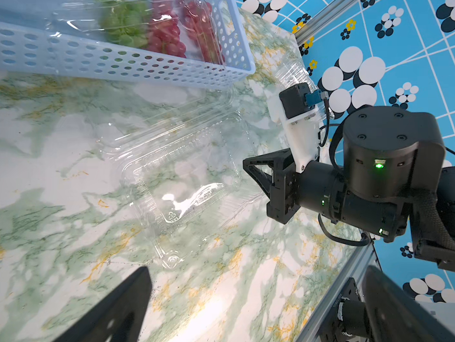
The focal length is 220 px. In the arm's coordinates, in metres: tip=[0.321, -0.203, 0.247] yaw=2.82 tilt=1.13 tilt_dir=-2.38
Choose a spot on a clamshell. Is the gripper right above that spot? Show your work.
Clamshell: at (184, 187)
Spot straight below the gripper: (108, 273)
Error right in the picture ≈ 0.075 m
Error up in the picture ≈ 0.108 m
Picture right, in the arm's axes = (cos(yaw), sin(yaw)) = (cos(2.82), sin(2.82)) = (-0.949, 0.316)
Picture up, in the arm's axes = (-sin(yaw), cos(yaw)) = (-0.316, -0.949)
Move = error right × picture right + error up × picture up = 0.075 × (-0.949, 0.316) + 0.108 × (-0.316, -0.949) = (-0.105, -0.079) m
New position = tip + move = (0.321, -0.203) + (-0.105, -0.079) = (0.216, -0.282) m
Length of the move = √((-0.105)² + (-0.079)²) = 0.131 m
Lined up (within 0.02 m)? 0.131 ≥ 0.02, so no
